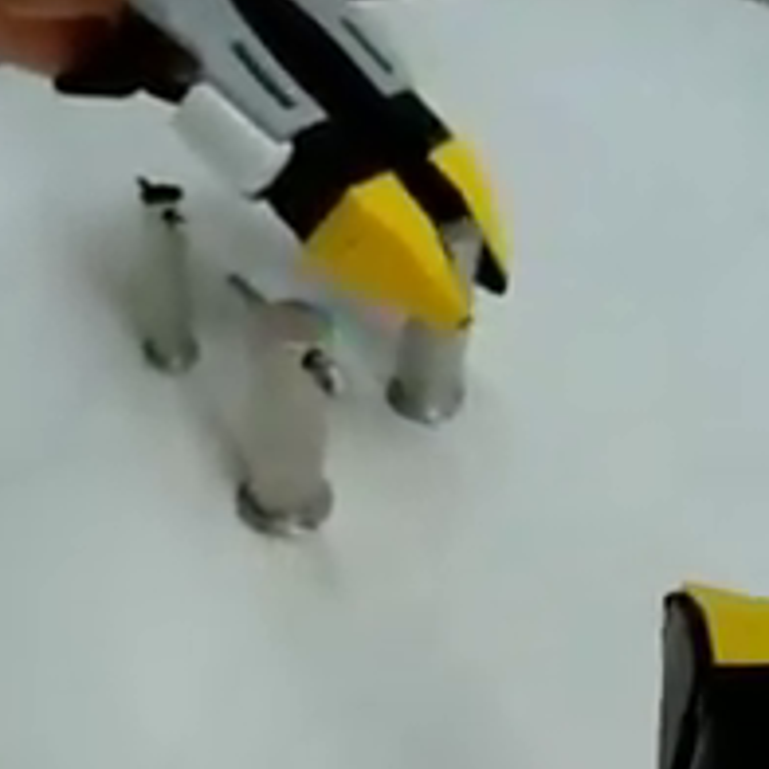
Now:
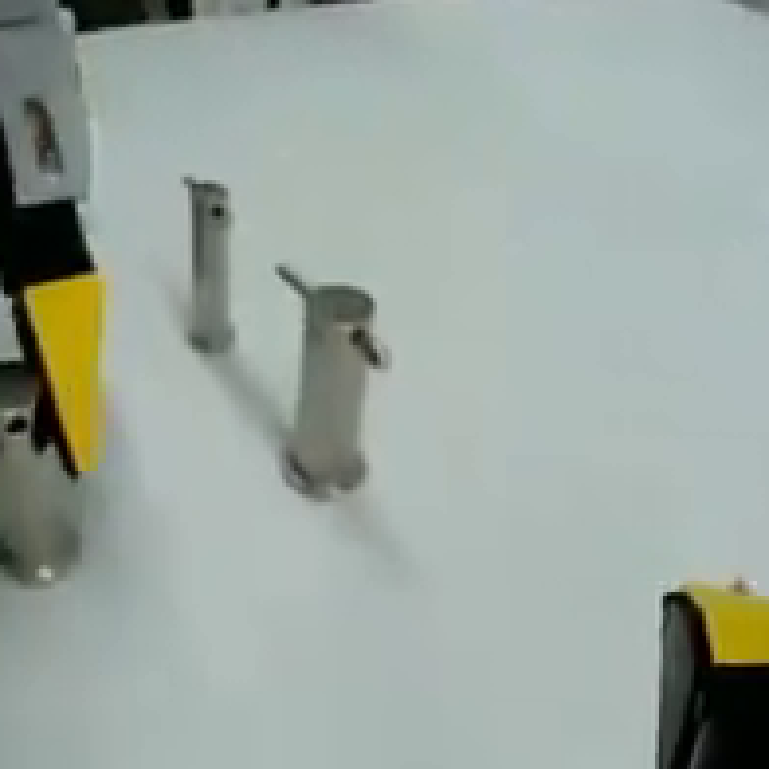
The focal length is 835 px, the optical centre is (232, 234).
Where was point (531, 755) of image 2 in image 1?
out of view
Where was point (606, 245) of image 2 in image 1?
[613, 252]
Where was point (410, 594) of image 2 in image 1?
[372, 651]
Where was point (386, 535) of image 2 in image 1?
[350, 582]
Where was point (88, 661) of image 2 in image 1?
[5, 715]
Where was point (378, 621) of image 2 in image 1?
[334, 682]
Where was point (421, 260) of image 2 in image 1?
hidden
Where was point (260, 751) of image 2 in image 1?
out of view
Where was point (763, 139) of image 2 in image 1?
out of view
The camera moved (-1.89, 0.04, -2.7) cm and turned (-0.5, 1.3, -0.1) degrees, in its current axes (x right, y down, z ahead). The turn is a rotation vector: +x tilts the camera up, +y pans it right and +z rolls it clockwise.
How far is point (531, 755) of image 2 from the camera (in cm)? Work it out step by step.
In image 1: out of view, so can't triangulate
Estimated depth ≈ 16.1 cm
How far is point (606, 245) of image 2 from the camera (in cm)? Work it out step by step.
In image 1: (613, 252)
Lens distortion: too large to triangulate
Estimated depth ≈ 37.4 cm
